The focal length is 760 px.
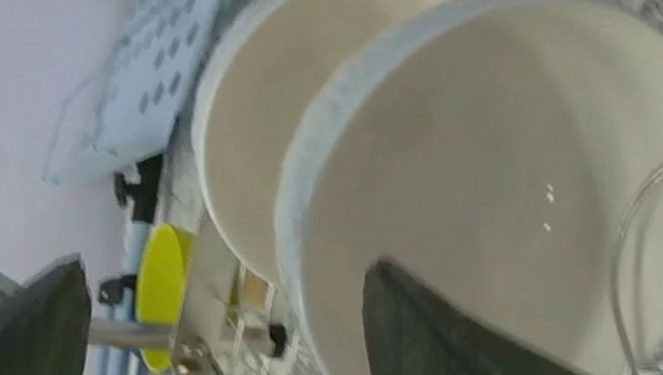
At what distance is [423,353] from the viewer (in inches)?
4.11

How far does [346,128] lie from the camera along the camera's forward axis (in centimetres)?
18.5

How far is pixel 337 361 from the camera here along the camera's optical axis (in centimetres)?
19.5

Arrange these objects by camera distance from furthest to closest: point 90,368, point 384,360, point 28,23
point 28,23 > point 90,368 > point 384,360

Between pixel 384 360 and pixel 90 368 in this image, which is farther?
pixel 90 368

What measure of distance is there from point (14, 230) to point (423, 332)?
859 mm

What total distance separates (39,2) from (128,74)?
0.798ft

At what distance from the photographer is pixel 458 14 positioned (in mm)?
186

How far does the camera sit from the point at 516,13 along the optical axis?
189 millimetres

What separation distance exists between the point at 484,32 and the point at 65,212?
31.37 inches

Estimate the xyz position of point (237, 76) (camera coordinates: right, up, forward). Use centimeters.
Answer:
(-3.4, 3.9, 26.4)

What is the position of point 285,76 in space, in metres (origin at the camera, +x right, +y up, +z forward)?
(-0.017, 0.040, 0.269)

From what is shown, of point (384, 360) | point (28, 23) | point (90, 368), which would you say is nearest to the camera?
point (384, 360)

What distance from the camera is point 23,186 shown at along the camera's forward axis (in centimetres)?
87.3

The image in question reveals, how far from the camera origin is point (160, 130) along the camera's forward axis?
54.4 centimetres

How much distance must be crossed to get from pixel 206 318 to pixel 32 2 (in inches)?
20.88

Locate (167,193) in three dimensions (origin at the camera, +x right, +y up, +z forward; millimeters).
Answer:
(-161, -6, 728)

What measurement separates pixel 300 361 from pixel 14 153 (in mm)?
551

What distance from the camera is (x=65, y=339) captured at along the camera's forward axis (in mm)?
121

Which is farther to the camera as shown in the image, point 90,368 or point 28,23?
point 28,23

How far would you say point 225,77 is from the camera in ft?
0.866

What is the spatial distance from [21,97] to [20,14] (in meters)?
0.101
